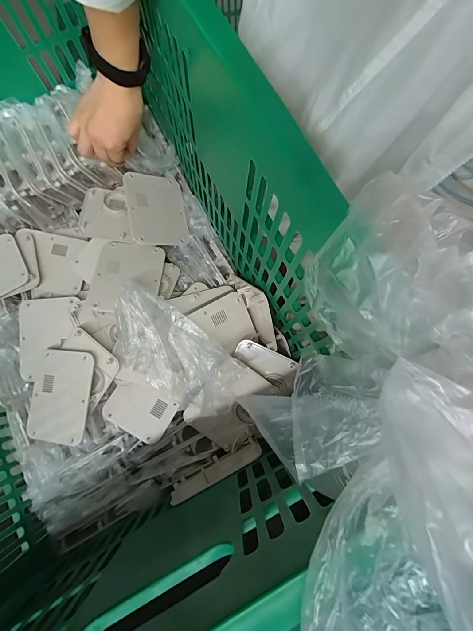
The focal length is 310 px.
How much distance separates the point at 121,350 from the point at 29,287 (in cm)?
20.1

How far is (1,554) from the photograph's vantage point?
35.9cm

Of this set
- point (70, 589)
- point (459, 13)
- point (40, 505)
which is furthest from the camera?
point (40, 505)

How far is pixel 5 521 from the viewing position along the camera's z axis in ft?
1.257

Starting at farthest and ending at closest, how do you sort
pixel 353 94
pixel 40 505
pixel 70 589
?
1. pixel 40 505
2. pixel 70 589
3. pixel 353 94

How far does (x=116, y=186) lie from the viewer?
541 mm

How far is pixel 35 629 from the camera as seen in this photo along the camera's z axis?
252 mm

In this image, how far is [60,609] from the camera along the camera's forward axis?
0.865 feet

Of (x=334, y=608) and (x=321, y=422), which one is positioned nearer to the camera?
(x=334, y=608)

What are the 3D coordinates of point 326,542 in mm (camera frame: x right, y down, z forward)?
(43, 107, 146)

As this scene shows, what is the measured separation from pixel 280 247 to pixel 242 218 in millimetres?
82

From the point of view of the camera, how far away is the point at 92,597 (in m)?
0.251

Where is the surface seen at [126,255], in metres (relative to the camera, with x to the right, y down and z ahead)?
(-0.174, -0.096, 0.479)

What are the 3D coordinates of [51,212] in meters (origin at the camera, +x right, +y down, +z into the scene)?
(-0.316, -0.175, 0.516)

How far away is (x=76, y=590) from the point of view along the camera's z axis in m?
0.281

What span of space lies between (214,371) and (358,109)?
0.967 feet

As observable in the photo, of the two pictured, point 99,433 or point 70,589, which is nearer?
point 70,589

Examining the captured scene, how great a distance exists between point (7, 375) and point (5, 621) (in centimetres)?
30.1

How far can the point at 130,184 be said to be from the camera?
494mm

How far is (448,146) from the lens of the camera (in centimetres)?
19.2

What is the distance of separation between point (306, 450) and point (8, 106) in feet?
2.035

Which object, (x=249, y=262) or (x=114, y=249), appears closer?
(x=249, y=262)

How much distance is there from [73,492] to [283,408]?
0.401 metres
